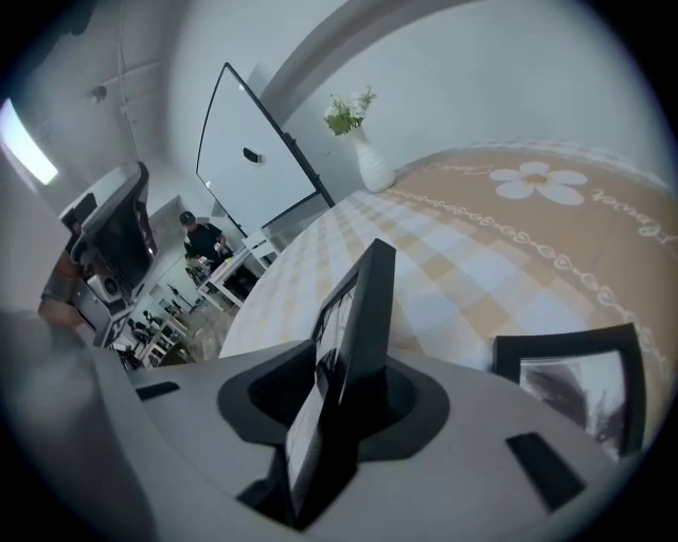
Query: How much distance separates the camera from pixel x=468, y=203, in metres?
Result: 0.196 metres
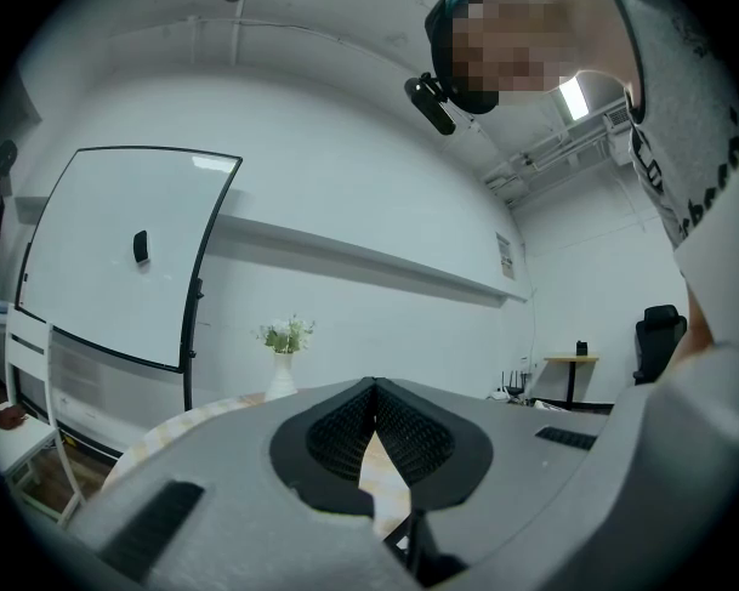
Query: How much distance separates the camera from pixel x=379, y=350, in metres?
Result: 1.119 metres
